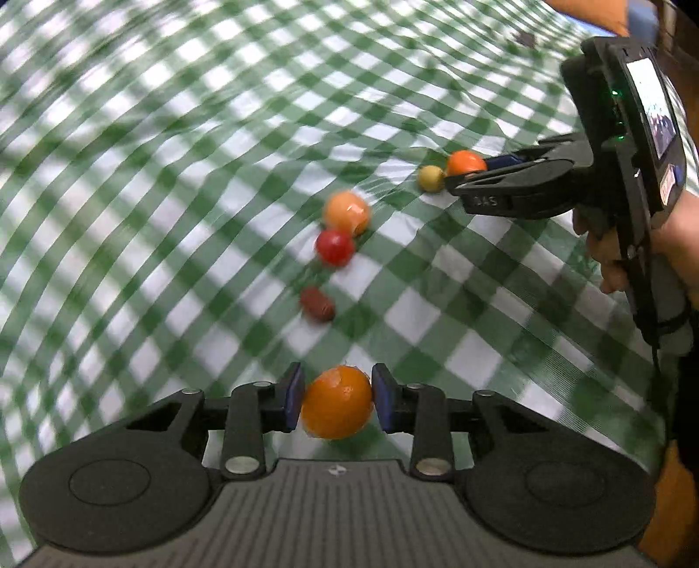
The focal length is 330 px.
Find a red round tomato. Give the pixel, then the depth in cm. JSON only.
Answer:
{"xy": [335, 247], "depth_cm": 25.3}

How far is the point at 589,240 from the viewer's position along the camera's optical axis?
158 mm

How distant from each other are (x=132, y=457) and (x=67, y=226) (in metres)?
0.380

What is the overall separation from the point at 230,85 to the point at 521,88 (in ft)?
1.349

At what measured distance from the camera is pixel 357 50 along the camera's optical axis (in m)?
0.396

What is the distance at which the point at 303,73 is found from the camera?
0.385 m

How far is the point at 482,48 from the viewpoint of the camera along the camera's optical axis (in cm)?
41.2

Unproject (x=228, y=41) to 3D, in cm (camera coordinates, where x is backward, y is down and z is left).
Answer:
(-33.2, -34.6, 15.5)

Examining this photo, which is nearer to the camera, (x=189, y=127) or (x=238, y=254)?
(x=238, y=254)

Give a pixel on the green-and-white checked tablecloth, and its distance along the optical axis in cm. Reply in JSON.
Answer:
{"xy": [175, 131], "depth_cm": 33.1}

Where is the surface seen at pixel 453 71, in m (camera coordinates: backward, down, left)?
(-0.379, -0.325, -0.169)

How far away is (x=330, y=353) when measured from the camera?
230 millimetres

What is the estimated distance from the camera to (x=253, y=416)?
80 mm

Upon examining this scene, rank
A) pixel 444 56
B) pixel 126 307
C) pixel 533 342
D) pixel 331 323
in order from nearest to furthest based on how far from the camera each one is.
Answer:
pixel 533 342 → pixel 331 323 → pixel 126 307 → pixel 444 56

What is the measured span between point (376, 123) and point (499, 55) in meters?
0.325

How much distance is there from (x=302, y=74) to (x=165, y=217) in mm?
275

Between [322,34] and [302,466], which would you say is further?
[322,34]

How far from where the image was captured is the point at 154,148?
322 mm

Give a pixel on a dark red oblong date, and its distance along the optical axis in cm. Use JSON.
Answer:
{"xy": [318, 305], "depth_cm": 23.9}

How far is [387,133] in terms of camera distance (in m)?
0.338

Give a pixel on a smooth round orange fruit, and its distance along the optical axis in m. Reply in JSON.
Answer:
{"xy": [337, 409], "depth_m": 0.130}
